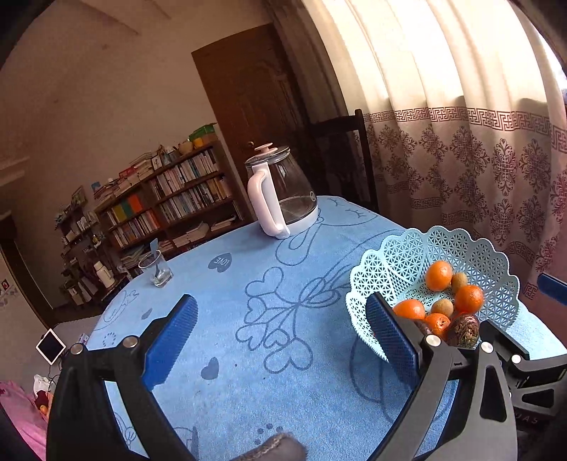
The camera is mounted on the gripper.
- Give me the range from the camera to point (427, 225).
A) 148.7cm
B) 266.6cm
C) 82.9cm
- C)
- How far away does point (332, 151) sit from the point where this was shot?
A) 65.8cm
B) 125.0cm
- B)
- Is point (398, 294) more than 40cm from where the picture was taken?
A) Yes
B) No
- B)
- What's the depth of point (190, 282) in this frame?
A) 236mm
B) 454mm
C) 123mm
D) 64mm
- B)
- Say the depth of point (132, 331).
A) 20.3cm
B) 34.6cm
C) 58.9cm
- B)
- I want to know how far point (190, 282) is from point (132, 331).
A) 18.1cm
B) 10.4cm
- A)
